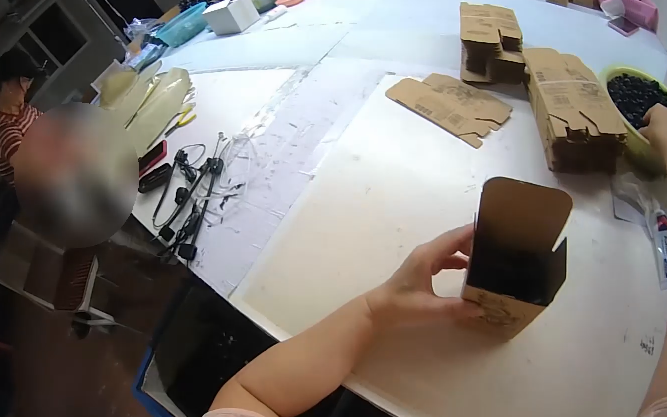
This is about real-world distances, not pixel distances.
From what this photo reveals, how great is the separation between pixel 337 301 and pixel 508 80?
50.9 cm

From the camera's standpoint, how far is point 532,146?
408 millimetres

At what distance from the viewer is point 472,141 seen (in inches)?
17.68

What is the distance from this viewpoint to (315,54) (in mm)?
792

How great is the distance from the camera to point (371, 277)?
37.6 centimetres

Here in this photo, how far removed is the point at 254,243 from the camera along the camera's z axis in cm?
48.0

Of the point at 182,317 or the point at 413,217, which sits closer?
the point at 413,217

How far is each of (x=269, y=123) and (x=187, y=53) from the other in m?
1.115

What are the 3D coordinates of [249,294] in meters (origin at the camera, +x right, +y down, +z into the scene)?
(-0.122, 0.127, 0.428)

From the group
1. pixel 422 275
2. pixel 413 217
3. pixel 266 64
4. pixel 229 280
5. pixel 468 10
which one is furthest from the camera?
pixel 266 64

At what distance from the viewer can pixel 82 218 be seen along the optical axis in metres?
1.231

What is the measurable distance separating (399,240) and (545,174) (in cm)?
25.1

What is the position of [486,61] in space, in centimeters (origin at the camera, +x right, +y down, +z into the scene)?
(29.6, -28.1, 48.7)

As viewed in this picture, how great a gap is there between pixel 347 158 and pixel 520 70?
0.384 m

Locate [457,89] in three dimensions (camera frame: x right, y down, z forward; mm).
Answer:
(238, -224, 519)

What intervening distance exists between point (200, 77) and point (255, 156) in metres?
0.662

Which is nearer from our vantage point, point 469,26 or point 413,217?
point 413,217

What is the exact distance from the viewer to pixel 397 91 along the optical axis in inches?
22.62

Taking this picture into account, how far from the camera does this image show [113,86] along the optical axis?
1464mm

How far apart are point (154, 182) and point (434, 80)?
696 mm

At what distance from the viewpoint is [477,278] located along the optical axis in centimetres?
22.0

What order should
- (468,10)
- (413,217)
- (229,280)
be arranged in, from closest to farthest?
(413,217) < (229,280) < (468,10)
